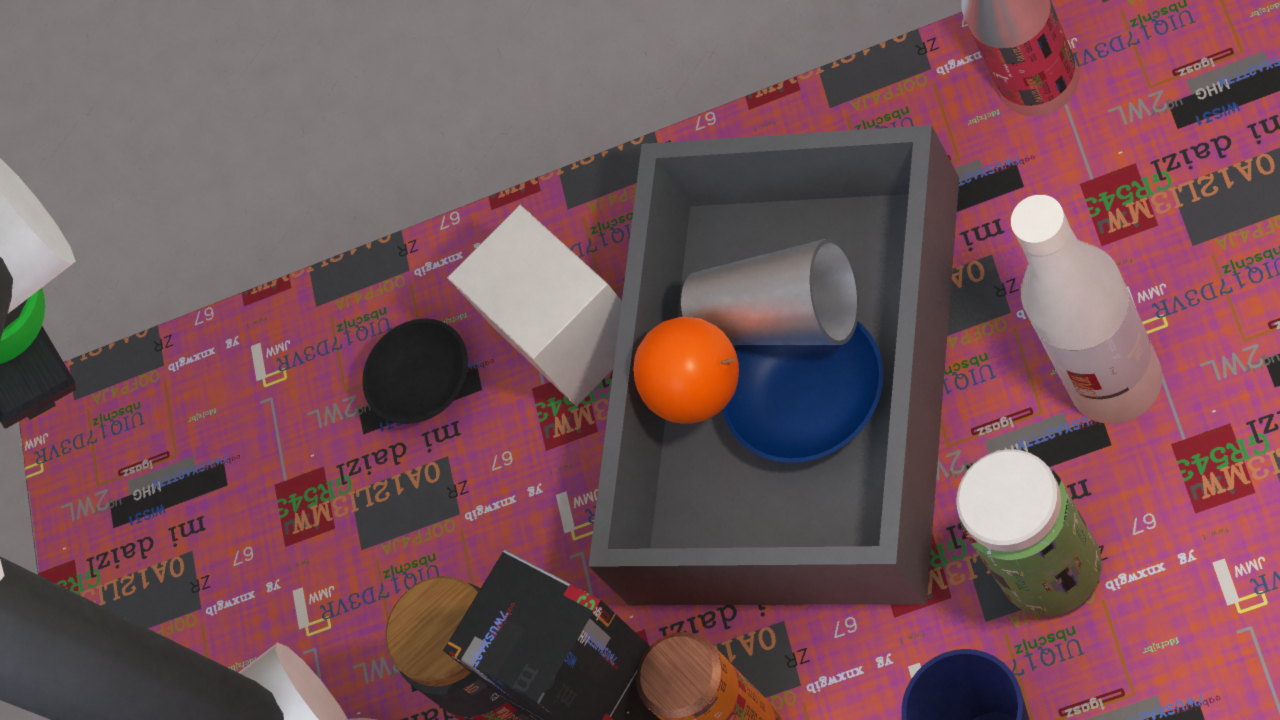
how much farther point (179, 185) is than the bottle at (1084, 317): 1.62 metres
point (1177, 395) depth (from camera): 1.76 metres
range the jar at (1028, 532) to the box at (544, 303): 0.39 metres
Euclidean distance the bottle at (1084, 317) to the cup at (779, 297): 0.22 metres
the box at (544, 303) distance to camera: 1.85 metres
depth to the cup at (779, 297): 1.78 metres
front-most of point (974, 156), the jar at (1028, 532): the jar at (1028, 532)
